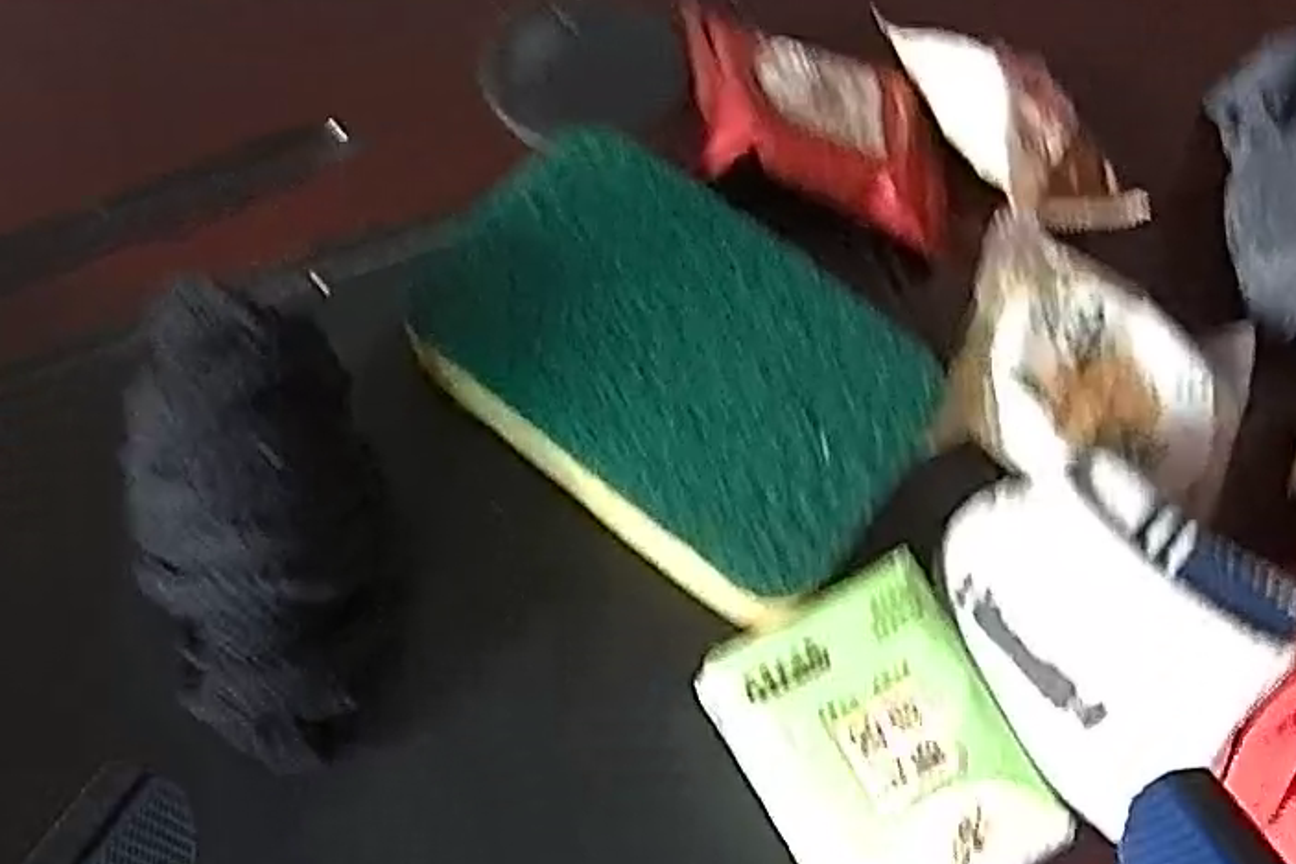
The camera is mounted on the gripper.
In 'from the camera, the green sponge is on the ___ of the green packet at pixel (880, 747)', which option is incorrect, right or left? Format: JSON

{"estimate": "right"}

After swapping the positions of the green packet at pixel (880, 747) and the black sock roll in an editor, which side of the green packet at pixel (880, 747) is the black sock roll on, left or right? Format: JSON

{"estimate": "right"}

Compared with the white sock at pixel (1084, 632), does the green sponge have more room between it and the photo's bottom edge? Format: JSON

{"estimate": "yes"}

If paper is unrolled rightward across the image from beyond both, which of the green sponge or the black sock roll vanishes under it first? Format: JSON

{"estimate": "the black sock roll"}

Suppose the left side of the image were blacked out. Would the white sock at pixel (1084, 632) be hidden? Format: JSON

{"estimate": "no"}

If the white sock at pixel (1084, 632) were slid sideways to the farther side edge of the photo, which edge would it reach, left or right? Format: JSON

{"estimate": "left"}

